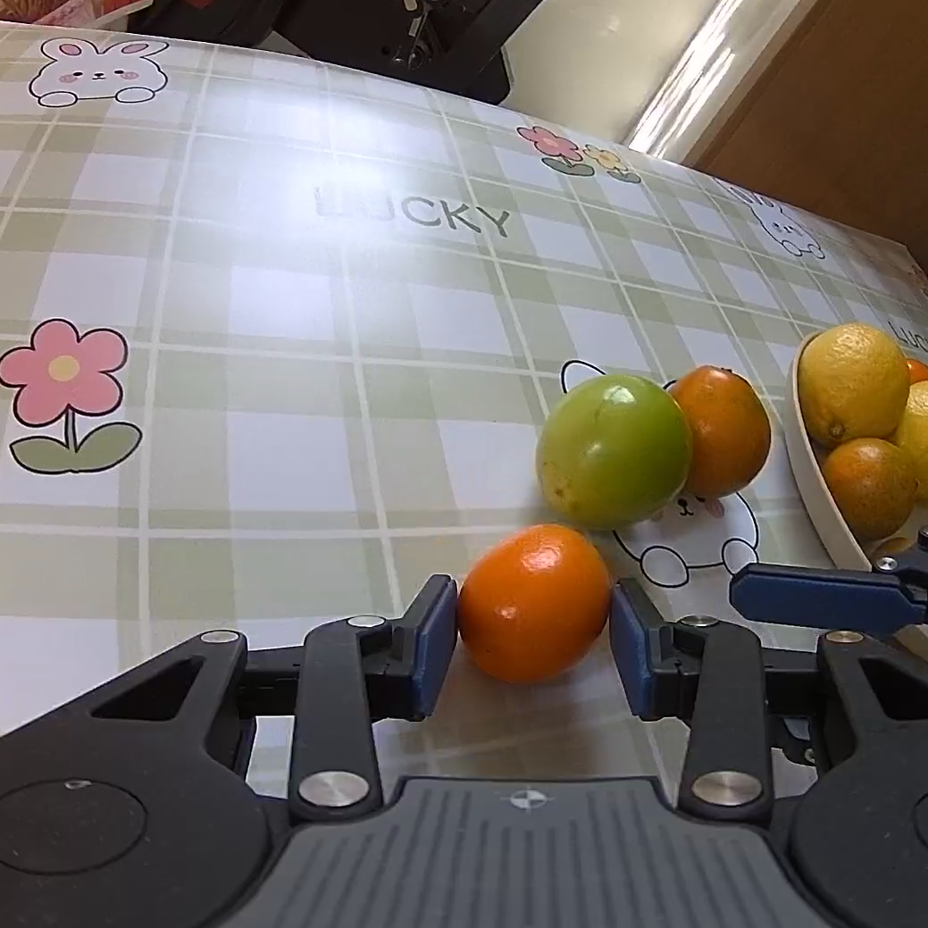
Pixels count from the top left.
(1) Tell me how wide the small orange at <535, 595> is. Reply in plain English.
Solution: About 3.7cm.
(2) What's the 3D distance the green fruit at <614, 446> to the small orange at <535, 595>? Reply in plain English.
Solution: Roughly 5.4cm in a straight line.
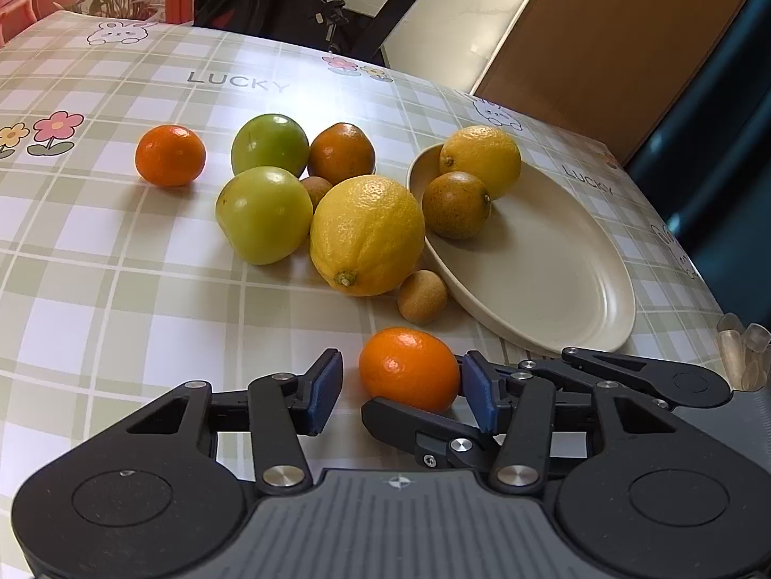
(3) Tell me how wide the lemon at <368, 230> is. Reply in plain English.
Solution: About 5.3cm.
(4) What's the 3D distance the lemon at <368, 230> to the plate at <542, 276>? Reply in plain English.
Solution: Roughly 15.7cm in a straight line.
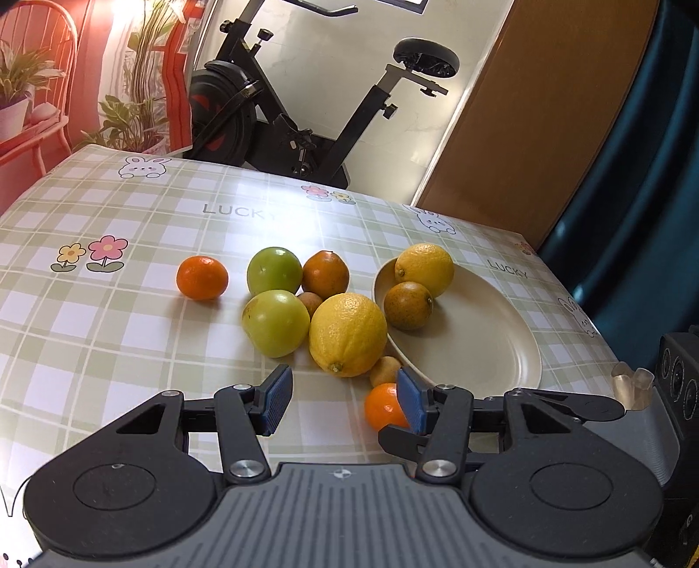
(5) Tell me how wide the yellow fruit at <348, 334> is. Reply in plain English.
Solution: About 5.4cm.
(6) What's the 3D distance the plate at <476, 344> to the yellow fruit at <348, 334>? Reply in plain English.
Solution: Roughly 17.0cm in a straight line.
